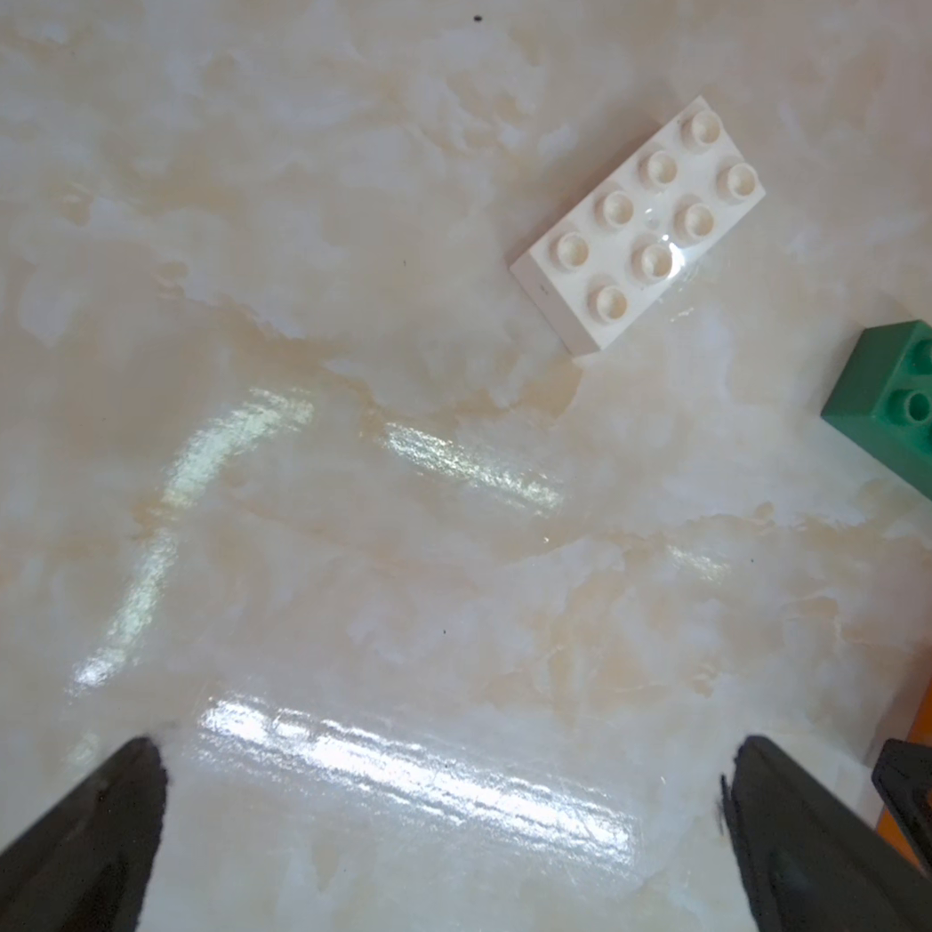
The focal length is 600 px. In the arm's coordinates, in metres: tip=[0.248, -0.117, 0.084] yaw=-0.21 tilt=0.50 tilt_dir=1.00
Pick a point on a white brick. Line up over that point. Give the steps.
White brick: pixel (639, 221)
Where the gripper would land: (405, 619)
Error right in the picture ~ 0.060 m
Error up in the picture ~ 0.101 m
Picture right, in the arm's axes = (cos(yaw), sin(yaw)) = (cos(-0.21), sin(-0.21)) = (0.978, -0.208)
Picture up, in the arm's axes = (-sin(yaw), cos(yaw)) = (0.208, 0.978)
Move = error right * picture right + error up * picture up = 0.060 * (0.978, -0.208) + 0.101 * (0.208, 0.978) = (0.080, 0.086) m
Target = tip + move = (0.248, -0.117) + (0.080, 0.086) = (0.328, -0.031) m
Length of the move = sqrt(0.080**2 + 0.086**2) = 0.117 m
Already lined up (within 0.02 m)? 0.117 >= 0.02, so no
